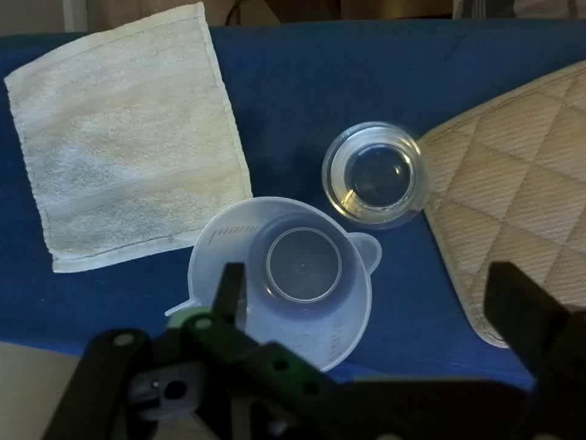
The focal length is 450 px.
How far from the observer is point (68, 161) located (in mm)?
467

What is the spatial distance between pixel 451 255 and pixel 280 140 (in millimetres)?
192

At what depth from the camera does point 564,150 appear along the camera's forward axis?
382 millimetres

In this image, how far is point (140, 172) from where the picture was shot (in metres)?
0.456

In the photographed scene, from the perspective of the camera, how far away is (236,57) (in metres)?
0.431

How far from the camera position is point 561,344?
100 mm

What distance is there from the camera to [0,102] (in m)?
0.480

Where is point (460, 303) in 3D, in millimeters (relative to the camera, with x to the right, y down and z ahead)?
(154, 77, 414)

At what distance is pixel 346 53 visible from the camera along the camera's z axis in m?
0.410

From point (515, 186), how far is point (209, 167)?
0.282 m

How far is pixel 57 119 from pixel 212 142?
0.173 metres

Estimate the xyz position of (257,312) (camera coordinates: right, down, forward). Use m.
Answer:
(-0.033, 0.085, 0.412)

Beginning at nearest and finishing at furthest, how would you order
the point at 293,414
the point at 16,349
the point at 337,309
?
the point at 293,414 < the point at 337,309 < the point at 16,349

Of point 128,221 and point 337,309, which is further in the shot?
point 128,221

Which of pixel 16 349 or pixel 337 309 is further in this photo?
pixel 16 349

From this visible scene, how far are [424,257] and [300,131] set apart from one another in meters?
0.166

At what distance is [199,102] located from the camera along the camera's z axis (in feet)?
1.441

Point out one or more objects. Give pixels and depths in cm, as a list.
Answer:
- blue ironing board [293, 85]: 42.3 cm
